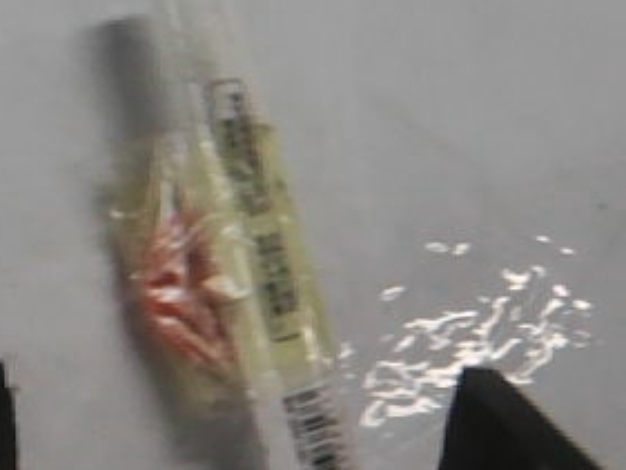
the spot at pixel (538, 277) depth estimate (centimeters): 24.2
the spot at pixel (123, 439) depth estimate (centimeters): 18.8
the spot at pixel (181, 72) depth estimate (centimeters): 18.6
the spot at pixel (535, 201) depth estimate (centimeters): 24.6
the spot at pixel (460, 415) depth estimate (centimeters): 11.0
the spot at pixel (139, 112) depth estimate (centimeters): 20.0
